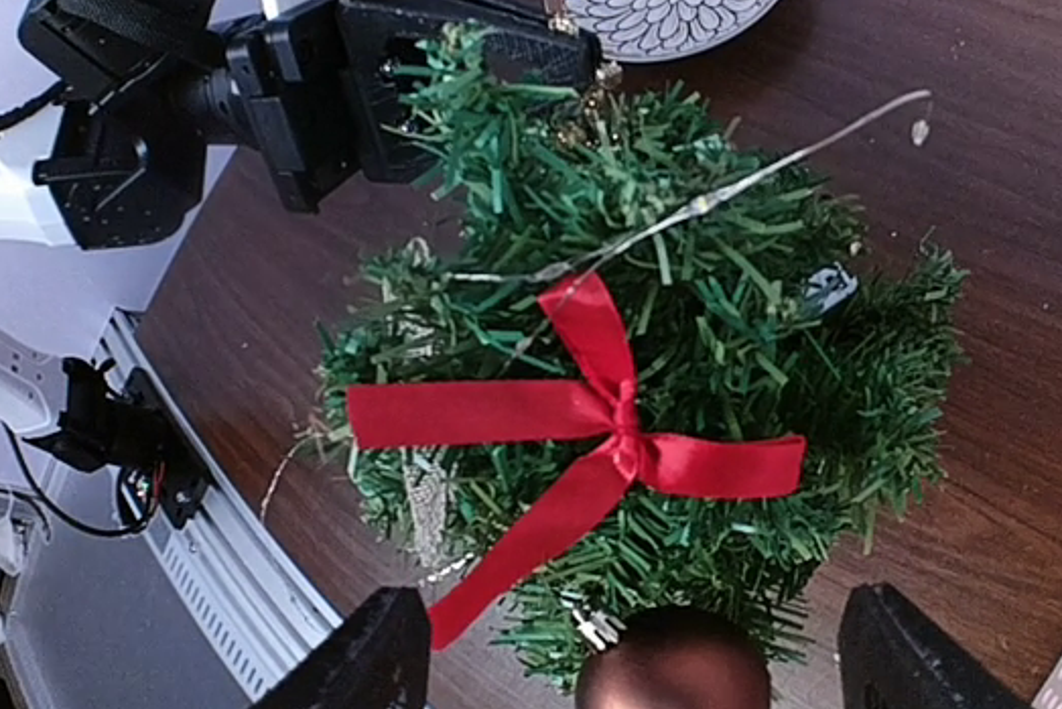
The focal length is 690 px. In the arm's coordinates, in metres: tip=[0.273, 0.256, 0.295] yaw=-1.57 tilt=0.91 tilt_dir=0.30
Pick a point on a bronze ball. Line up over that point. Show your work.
Bronze ball: at (675, 697)
Where the gripper would land: (738, 601)
Error right in the image ~ -0.010 m
Error up in the image ~ -0.022 m
Image right, in the arm's axes = (cos(yaw), sin(yaw)) = (cos(-1.57), sin(-1.57)) = (0.001, -1.000)
Image up, in the arm's axes = (-sin(yaw), cos(yaw)) = (1.000, 0.001)
Move = error right * image right + error up * image up = -0.010 * (0.001, -1.000) + (-0.022) * (1.000, 0.001) = (-0.022, 0.010) m
Target = tip + move = (0.273, 0.256) + (-0.022, 0.010) = (0.251, 0.266) m
Distance to move = sqrt((-0.022)**2 + 0.010**2) = 0.024 m
Lined up before the move (within 0.02 m)? 0.024 >= 0.02, so no
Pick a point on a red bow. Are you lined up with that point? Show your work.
Red bow: at (614, 419)
Where the gripper would land: (738, 601)
Error right in the image ~ -0.016 m
Error up in the image ~ 0.040 m
Image right, in the arm's axes = (cos(yaw), sin(yaw)) = (cos(-1.57), sin(-1.57)) = (0.001, -1.000)
Image up, in the arm's axes = (-sin(yaw), cos(yaw)) = (1.000, 0.001)
Move = error right * image right + error up * image up = -0.016 * (0.001, -1.000) + 0.040 * (1.000, 0.001) = (0.040, 0.016) m
Target = tip + move = (0.273, 0.256) + (0.040, 0.016) = (0.313, 0.272) m
Distance to move = sqrt(0.040**2 + 0.016**2) = 0.043 m
Lined up (within 0.02 m)? 0.043 >= 0.02, so no
